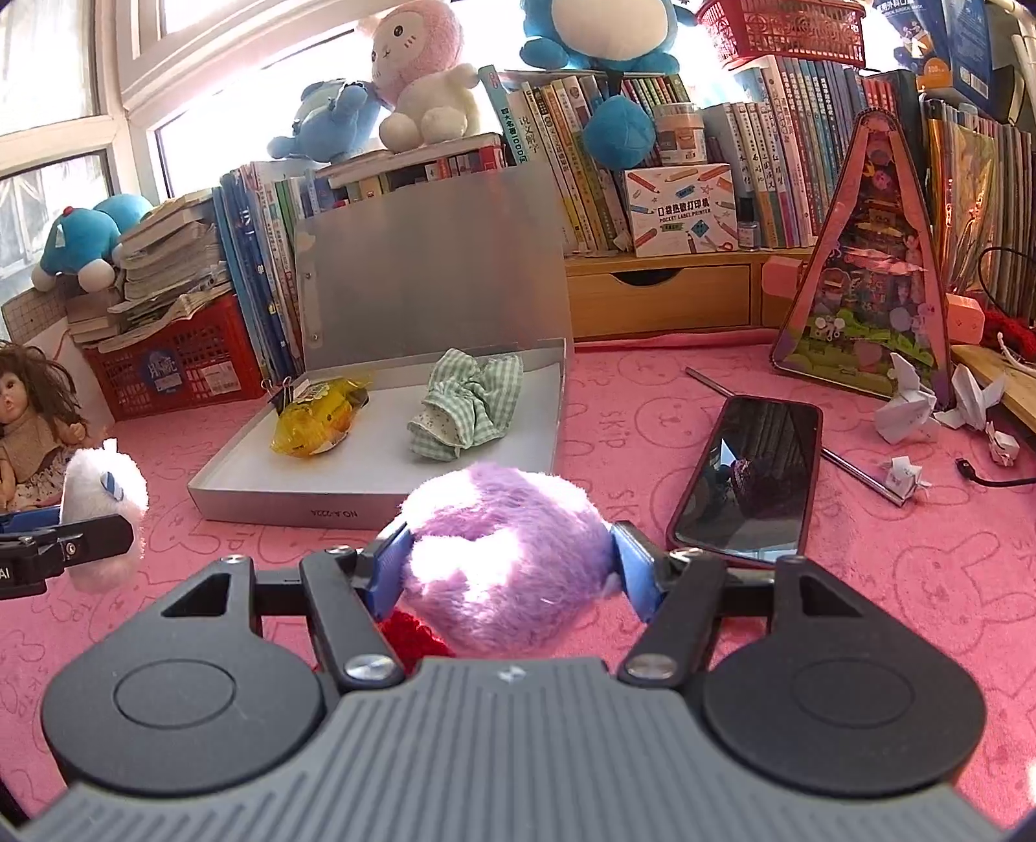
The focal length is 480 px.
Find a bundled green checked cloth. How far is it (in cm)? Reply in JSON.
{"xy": [469, 404], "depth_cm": 36.3}
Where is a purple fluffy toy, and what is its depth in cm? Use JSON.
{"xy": [506, 556], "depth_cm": 11.6}
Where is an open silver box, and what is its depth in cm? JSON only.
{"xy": [272, 511], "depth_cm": 32.1}
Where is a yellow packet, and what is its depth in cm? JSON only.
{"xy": [321, 418], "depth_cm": 40.1}
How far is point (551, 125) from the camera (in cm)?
48.5
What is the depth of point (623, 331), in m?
0.516
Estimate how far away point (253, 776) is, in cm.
3.4
